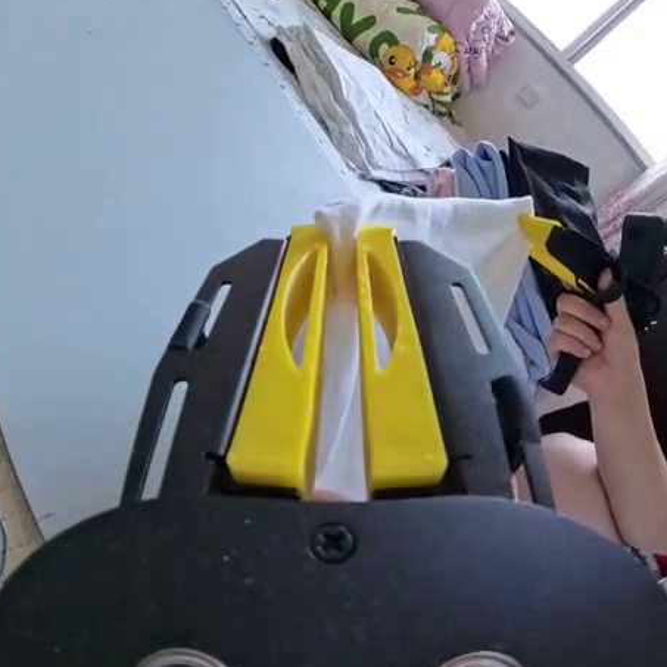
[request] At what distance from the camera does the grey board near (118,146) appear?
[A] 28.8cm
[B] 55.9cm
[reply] A
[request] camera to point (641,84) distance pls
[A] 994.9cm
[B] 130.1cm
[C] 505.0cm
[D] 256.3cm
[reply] B
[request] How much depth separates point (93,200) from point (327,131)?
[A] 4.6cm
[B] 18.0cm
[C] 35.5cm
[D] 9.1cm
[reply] C
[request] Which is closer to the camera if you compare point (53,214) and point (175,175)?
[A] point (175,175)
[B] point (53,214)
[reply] B
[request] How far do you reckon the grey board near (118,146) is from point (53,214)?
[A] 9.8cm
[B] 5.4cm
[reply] A
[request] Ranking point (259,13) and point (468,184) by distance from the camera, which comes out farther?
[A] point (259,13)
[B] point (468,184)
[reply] A
